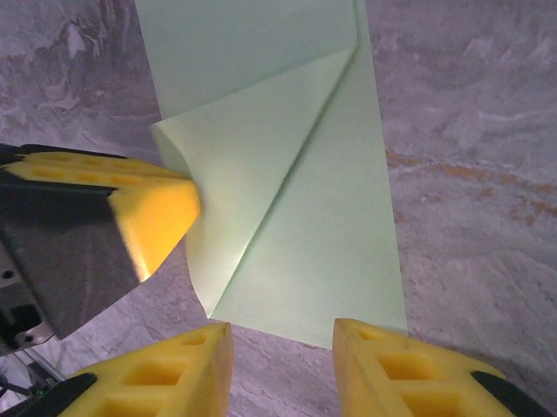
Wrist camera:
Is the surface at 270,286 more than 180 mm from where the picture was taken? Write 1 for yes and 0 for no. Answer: 0
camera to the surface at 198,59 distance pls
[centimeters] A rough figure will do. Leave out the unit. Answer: 13
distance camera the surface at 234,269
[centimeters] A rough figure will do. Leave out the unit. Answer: 14
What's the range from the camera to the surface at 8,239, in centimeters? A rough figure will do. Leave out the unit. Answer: 10
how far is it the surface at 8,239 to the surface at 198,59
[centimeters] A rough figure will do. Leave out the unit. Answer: 9
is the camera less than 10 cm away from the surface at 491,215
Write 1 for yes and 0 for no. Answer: 1
